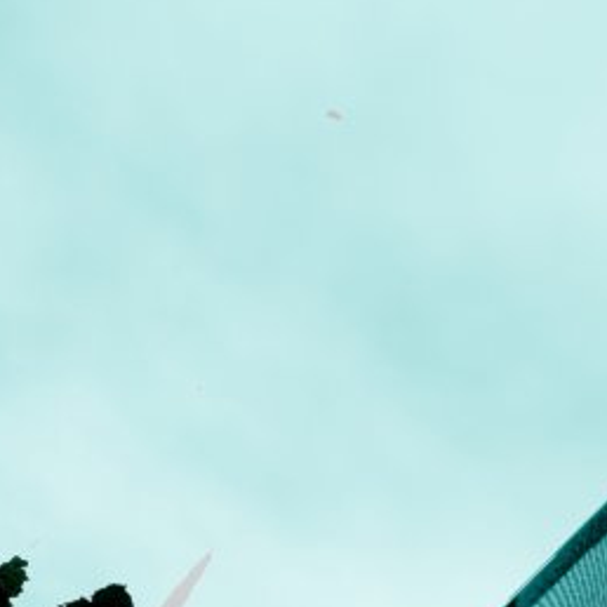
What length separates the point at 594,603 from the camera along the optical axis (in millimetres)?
7878

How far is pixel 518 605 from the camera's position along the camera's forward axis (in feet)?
31.7

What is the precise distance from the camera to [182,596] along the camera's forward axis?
38.1 inches

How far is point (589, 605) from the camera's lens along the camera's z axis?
795cm
